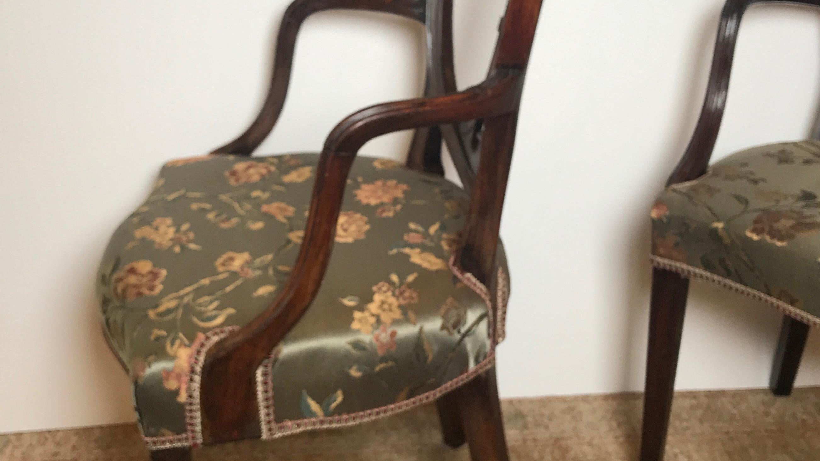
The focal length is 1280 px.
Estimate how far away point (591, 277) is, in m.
2.21
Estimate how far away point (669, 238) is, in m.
1.83
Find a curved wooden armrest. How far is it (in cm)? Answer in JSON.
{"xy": [324, 232], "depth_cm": 145.4}
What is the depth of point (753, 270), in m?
1.72
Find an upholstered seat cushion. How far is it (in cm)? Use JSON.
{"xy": [249, 261], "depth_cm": 160.1}
